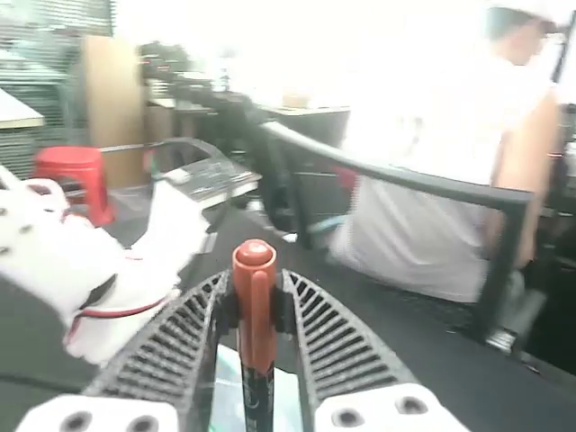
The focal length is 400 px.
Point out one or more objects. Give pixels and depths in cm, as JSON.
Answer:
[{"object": "red-brown capped pen", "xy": [254, 271], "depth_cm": 11.7}]

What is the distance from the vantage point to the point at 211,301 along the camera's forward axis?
0.360ft

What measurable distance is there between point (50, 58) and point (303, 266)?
7.807 ft

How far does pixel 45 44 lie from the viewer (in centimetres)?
225.0

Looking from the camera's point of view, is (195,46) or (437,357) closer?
(437,357)

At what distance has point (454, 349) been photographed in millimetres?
472

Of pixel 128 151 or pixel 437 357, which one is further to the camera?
pixel 128 151

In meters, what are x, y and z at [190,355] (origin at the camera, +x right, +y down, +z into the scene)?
(-0.023, 0.031, 0.090)

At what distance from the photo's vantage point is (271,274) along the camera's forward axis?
0.12 meters

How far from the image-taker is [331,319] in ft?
0.34

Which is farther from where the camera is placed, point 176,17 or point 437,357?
point 176,17

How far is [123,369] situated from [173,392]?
1.2 cm

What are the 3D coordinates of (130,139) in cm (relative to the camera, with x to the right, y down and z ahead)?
(-85.8, -40.9, 215.2)

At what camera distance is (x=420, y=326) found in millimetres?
501

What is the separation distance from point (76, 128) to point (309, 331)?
2.67m

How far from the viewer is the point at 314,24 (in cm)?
233.2

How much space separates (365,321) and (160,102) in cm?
198.6

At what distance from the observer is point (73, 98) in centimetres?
236.3
